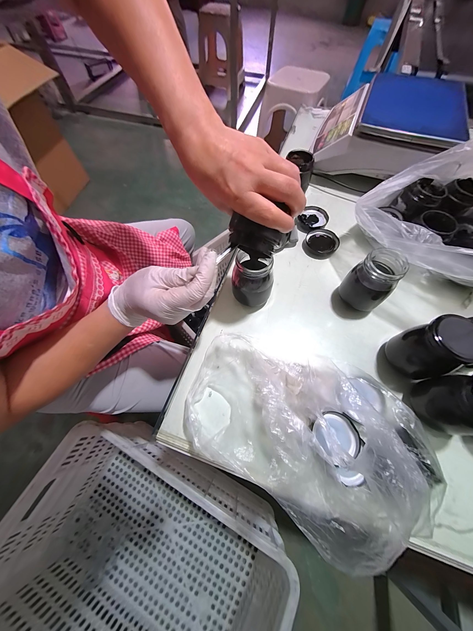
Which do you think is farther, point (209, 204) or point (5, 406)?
point (209, 204)

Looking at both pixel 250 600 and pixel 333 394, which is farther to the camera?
pixel 250 600

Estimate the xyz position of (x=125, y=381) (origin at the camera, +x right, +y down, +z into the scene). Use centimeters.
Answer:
(-19.8, 11.8, 37.7)

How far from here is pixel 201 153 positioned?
210mm

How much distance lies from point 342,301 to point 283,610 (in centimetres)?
60.0

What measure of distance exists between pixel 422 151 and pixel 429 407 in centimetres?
46.2

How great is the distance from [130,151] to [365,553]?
2.52 meters

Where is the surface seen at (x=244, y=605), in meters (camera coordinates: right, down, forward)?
(0.025, 0.859, 0.628)

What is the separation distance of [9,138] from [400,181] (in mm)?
529

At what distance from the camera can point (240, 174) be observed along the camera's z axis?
0.655 feet

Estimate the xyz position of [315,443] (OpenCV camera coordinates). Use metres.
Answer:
(0.094, 0.151, 0.251)

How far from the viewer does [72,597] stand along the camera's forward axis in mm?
558

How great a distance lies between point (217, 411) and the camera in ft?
0.98

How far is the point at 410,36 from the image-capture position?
1122 millimetres

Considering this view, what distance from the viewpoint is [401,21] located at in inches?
44.16

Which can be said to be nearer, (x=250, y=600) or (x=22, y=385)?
(x=22, y=385)

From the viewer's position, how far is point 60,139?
1.54 m

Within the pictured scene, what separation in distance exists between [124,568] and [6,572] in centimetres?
30.1

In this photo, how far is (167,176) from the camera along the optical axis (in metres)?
1.55

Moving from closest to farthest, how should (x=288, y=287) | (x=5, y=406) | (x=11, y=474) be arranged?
1. (x=5, y=406)
2. (x=288, y=287)
3. (x=11, y=474)

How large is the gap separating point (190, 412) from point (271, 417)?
101 millimetres

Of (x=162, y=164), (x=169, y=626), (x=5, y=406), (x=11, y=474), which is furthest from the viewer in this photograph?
(x=162, y=164)

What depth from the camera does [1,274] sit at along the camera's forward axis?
0.19 m
